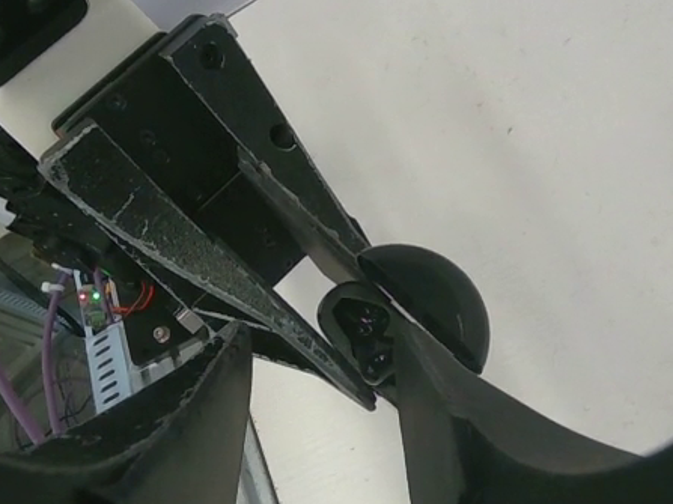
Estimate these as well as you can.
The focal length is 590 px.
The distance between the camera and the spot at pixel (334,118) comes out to 20.3 in.
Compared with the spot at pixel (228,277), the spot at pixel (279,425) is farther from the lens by 9.6 in.
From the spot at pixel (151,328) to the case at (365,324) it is 14.1 in.
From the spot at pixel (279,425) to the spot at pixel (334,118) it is 10.4 in.
